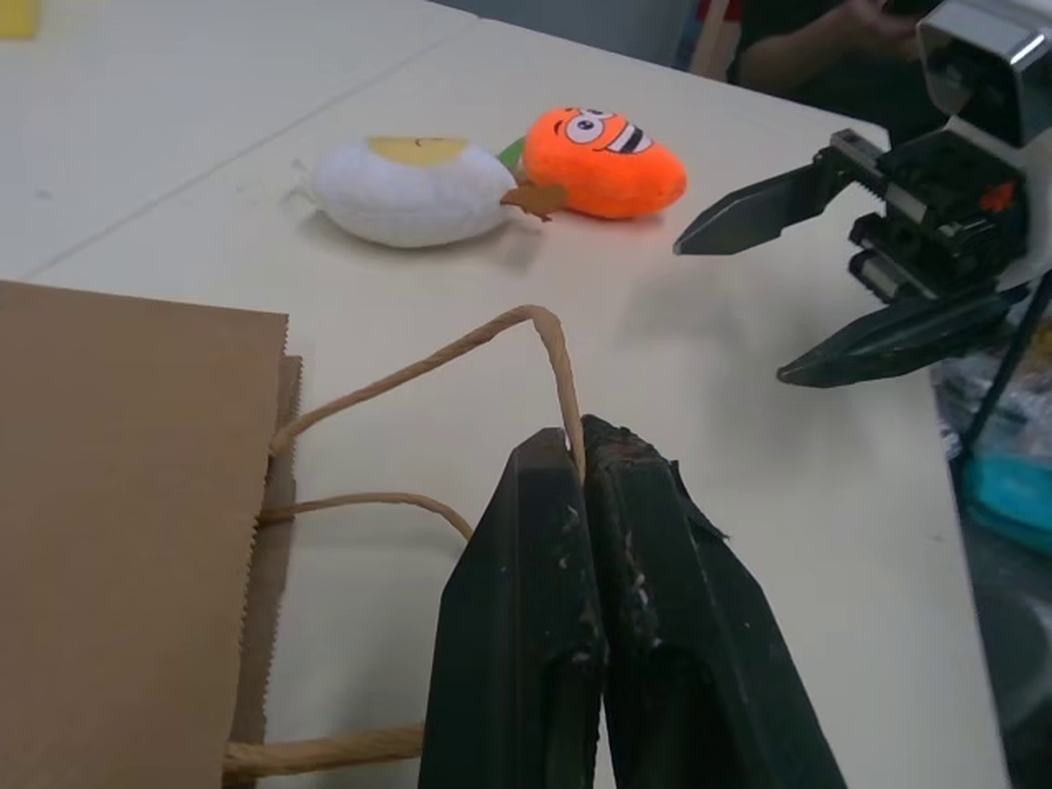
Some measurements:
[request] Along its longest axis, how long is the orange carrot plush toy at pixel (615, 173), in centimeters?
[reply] Around 8.7 centimeters, longest side.
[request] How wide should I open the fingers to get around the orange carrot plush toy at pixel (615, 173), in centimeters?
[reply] Looks like 5.6 centimeters.
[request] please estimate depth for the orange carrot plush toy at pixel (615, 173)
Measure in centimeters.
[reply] About 34.8 centimeters.
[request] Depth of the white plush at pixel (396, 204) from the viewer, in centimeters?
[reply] That's 29.7 centimeters.
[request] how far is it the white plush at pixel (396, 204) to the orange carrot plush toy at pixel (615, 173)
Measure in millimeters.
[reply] My estimate is 124 millimeters.
